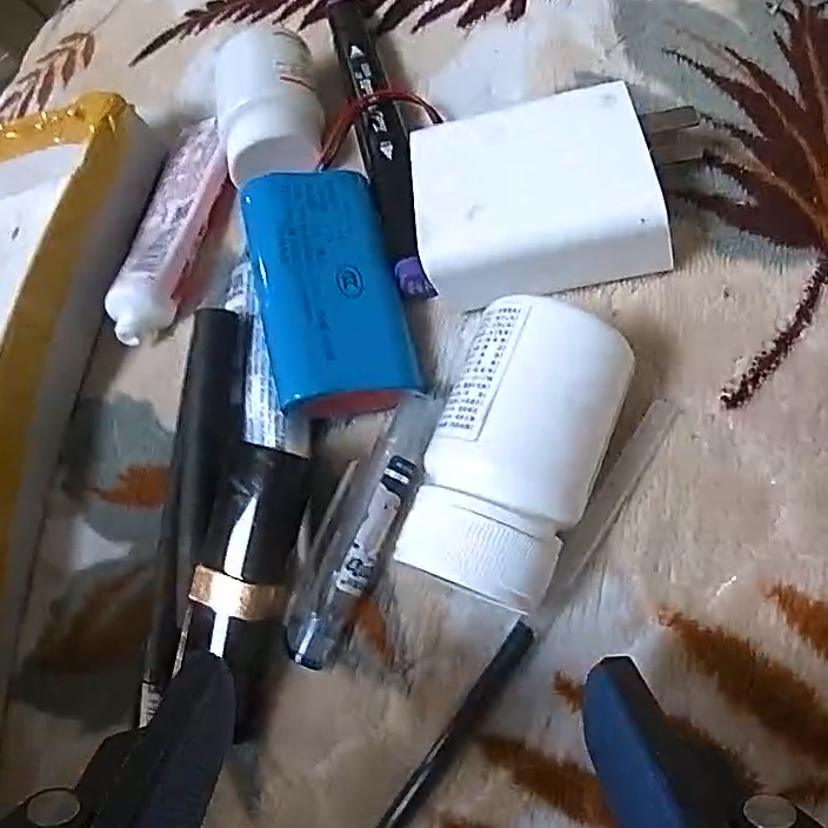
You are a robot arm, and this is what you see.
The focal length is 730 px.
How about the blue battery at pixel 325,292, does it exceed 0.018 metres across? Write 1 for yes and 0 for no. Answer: 1
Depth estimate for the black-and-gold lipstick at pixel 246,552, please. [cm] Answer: 15.9 centimetres
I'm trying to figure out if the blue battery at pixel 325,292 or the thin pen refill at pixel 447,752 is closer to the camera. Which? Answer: the thin pen refill
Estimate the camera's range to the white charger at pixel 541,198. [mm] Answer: 146 millimetres
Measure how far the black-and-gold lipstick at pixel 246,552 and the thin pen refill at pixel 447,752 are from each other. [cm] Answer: 6.2 centimetres
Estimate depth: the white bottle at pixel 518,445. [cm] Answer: 12.9 centimetres
